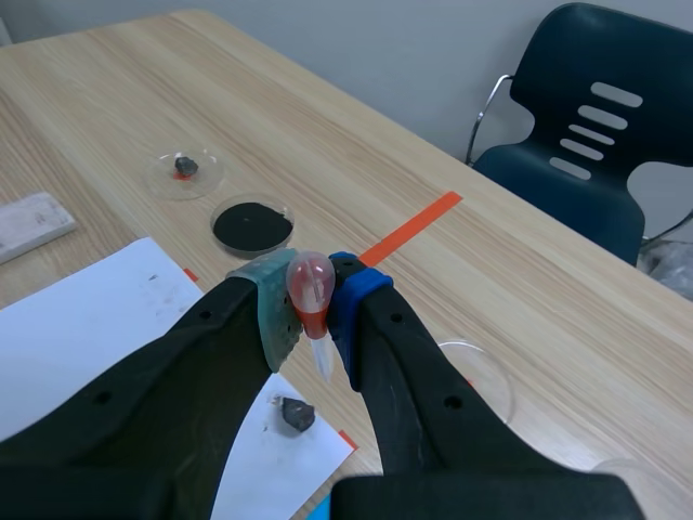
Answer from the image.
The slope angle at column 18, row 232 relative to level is 2 degrees.
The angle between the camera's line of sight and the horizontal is 50 degrees.
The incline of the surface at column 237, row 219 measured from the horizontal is 3 degrees.
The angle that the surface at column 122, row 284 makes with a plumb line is 89 degrees.
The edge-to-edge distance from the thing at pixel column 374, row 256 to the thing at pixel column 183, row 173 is 0.196 m.
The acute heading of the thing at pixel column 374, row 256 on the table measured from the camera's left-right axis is 45 degrees.
